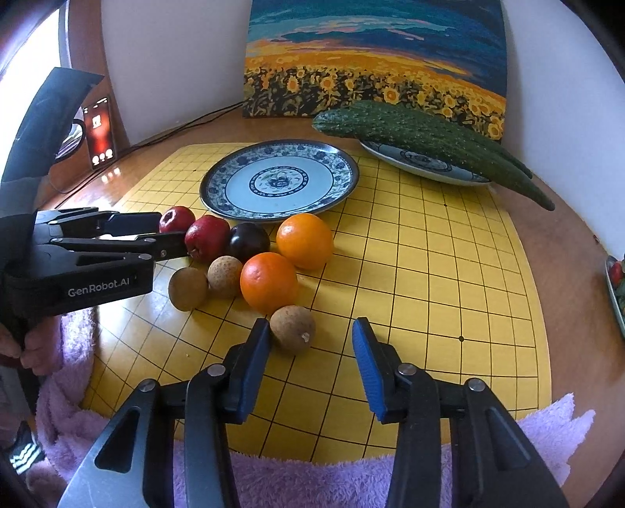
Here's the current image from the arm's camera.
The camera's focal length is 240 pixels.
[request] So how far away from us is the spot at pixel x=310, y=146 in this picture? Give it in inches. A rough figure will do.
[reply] approx. 10 in
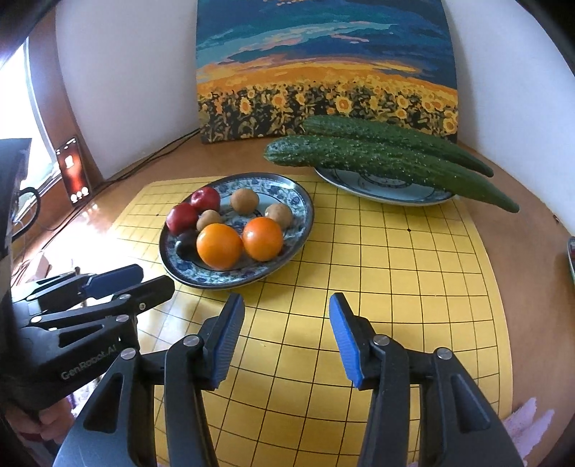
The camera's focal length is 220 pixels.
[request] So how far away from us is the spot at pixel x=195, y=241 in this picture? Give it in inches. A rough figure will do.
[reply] approx. 6 in
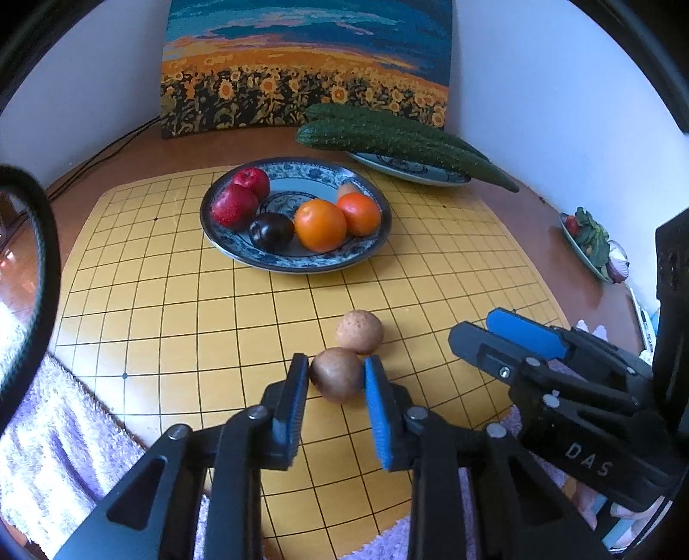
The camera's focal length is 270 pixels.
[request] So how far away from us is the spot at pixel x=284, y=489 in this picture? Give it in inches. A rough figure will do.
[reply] approx. 4 in
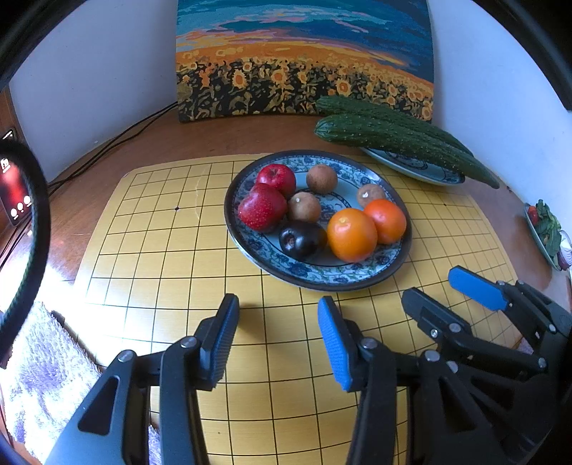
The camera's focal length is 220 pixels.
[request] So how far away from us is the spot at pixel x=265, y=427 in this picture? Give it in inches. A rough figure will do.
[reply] approx. 3 in
